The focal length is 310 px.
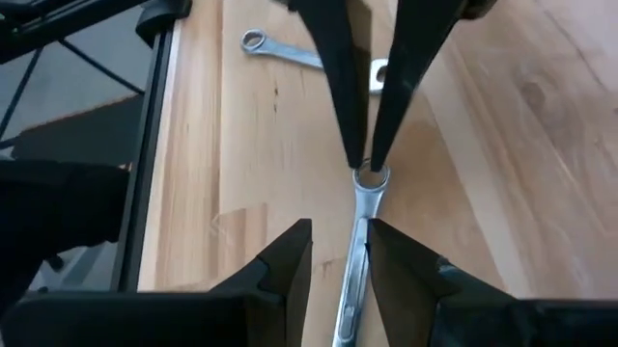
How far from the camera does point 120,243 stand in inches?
7.52

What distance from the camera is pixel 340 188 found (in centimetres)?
16.3

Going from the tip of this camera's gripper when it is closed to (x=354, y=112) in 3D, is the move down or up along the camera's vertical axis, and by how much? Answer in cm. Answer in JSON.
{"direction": "up", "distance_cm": 4.4}

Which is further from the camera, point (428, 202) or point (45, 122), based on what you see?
point (45, 122)

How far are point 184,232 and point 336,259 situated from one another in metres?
0.092

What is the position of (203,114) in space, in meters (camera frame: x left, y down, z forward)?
(0.076, -0.043, 0.220)

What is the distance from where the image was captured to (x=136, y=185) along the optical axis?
210 millimetres

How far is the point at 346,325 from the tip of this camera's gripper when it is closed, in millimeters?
52

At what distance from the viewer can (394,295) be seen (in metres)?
0.079

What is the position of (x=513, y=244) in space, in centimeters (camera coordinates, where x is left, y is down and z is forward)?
(-8.4, 2.9, 12.8)

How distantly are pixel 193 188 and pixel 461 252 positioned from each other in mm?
152

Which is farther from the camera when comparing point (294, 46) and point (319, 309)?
point (294, 46)

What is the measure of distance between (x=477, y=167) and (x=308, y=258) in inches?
4.12

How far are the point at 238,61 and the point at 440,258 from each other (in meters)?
0.210

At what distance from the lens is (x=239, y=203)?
0.584ft

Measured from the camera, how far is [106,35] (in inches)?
14.00

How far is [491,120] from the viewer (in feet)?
0.506

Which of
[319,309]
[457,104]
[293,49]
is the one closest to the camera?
[319,309]

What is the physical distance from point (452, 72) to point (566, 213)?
90 mm

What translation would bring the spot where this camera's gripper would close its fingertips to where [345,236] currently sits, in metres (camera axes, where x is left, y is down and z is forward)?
(-0.006, 0.012, 0.042)

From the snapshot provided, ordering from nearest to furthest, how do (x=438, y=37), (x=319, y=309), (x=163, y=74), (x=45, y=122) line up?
(x=438, y=37)
(x=319, y=309)
(x=163, y=74)
(x=45, y=122)

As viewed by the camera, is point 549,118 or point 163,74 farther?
point 163,74

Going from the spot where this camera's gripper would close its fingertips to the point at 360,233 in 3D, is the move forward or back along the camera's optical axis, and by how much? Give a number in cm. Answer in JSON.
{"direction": "forward", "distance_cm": 3.9}

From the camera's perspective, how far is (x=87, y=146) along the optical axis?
1446mm

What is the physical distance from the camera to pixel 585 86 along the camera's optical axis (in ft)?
0.485

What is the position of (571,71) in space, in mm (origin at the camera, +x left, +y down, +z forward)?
(-129, -51, 153)

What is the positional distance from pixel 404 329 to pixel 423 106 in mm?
127
